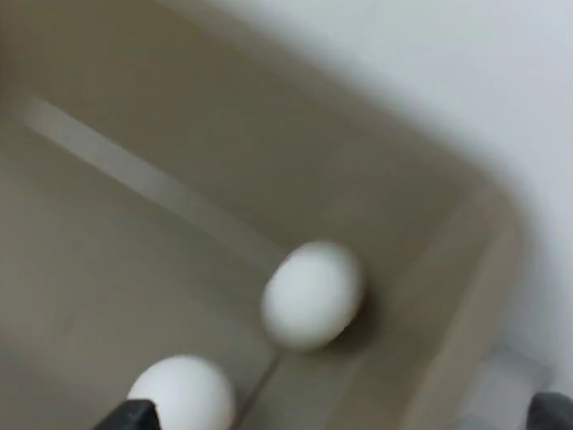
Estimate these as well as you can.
is point (565, 343) more distant from the lens than point (566, 143)
Return JSON.
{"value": true}

distance camera point (320, 419)
I need it in cm. Round it. Return JSON.
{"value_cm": 28}

For point (37, 88) and point (470, 28), how much farther from the camera is the first? I need it in cm. Round it. Return JSON.
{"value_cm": 7}

What's the depth to point (31, 252)? I need it in cm. Round it. Return JSON.
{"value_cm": 30}

Any idea how far point (37, 88) is from point (470, 28)? I need it in cm. Round it. Return JSON.
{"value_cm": 20}

Distance, point (31, 252) to point (566, 143)? I need it in cm. Round it. Return JSON.
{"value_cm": 22}

I'd like the distance from the camera to point (56, 93). I need it in cm. Round it. Return JSON.
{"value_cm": 35}

